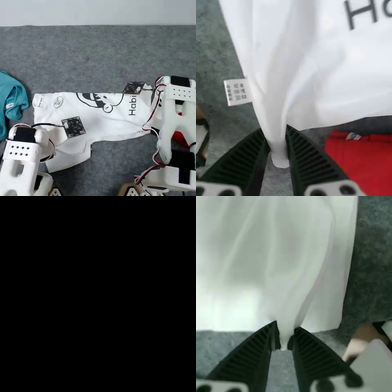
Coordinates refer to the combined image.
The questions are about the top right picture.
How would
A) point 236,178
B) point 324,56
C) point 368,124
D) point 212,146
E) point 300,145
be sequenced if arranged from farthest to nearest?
point 212,146
point 368,124
point 324,56
point 300,145
point 236,178

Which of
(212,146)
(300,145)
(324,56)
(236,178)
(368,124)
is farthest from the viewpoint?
(212,146)

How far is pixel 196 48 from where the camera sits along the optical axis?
17.0cm

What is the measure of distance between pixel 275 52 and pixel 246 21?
0.030m

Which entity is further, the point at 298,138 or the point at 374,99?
the point at 374,99

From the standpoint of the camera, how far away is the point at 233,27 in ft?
0.450

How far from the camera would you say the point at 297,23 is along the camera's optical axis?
0.131 m

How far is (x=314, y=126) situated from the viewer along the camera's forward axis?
0.164 m

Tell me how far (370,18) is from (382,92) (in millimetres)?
55

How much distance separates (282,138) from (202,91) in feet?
0.376

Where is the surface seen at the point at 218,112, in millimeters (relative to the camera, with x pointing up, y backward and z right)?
(-16, -199, -81)

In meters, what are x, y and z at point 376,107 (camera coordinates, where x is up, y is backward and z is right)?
(-0.007, -0.150, 0.067)

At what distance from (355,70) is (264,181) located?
187 mm

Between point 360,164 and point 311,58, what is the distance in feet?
0.343

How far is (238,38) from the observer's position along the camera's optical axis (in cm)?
13.9

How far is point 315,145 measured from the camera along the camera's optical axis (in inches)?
4.14

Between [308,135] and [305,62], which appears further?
[308,135]

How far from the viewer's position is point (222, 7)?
0.149 m

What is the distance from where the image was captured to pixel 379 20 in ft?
0.409

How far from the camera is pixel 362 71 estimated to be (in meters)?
0.139

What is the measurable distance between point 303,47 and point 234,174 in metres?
0.097

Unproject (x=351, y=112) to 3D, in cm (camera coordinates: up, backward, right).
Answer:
(-1.2, -15.5, 4.8)

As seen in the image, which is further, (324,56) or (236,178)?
(324,56)
